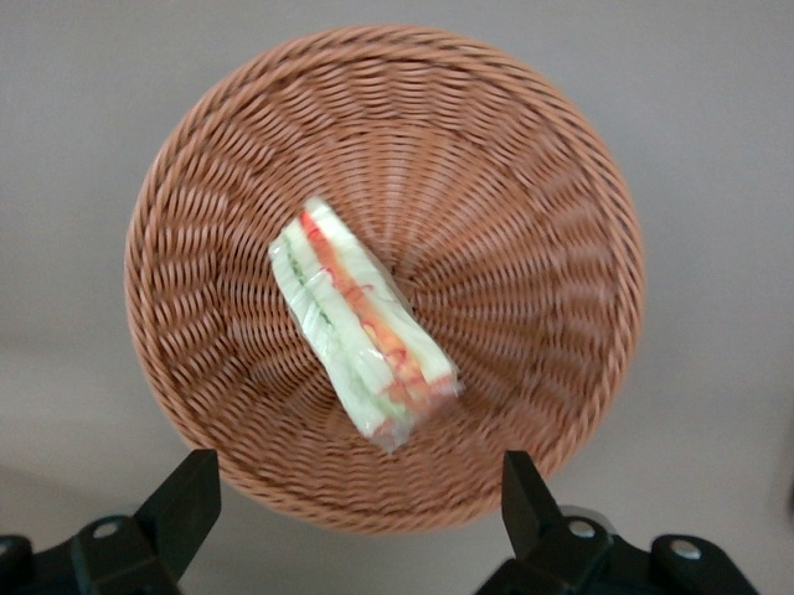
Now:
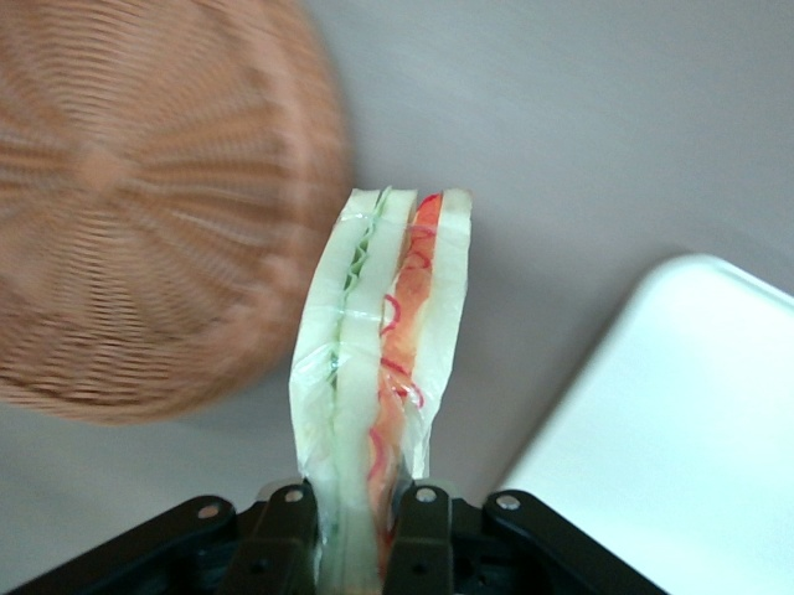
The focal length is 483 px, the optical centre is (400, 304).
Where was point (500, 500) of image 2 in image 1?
on the gripper
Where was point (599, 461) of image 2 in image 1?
out of view
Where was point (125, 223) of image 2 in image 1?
hidden
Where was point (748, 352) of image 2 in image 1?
out of view
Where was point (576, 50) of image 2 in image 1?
[759, 48]
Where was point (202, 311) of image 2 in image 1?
[489, 391]
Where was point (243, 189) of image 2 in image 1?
[503, 269]
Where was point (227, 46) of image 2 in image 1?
[463, 155]
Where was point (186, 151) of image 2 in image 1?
[444, 256]
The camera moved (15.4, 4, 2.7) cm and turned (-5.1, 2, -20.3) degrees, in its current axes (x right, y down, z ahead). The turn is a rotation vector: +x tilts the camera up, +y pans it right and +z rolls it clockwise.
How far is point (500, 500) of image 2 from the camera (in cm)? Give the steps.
Match in image 1: it moves with the camera, so can't triangulate
Estimated depth ≈ 11.4 cm
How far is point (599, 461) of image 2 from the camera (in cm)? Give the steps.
Match in image 1: out of view, so can't triangulate
Estimated depth ≈ 32.6 cm
